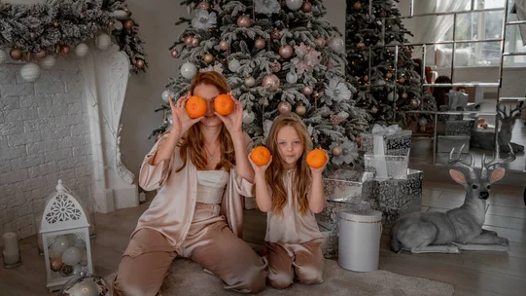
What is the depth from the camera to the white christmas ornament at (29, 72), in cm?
339.8
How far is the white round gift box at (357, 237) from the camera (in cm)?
279.1
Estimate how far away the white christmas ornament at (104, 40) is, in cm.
388.9
